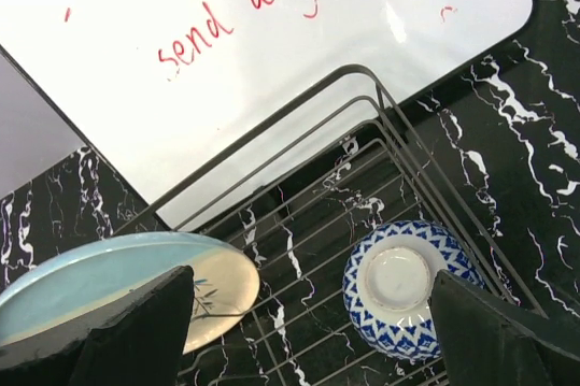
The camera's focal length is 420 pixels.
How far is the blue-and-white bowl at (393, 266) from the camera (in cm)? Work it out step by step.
Physical size ≈ 10.5 cm
Edge pixels: (369, 344), (444, 227)
Size in pixels = √((444 − 369)² + (344 − 227)²) = 139 px
Depth = focal length × physical size / size in pixels = 420 × 10.5 / 139 = 31.7 cm
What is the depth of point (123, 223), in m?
0.531
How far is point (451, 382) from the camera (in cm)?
12.8
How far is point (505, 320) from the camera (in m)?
0.095
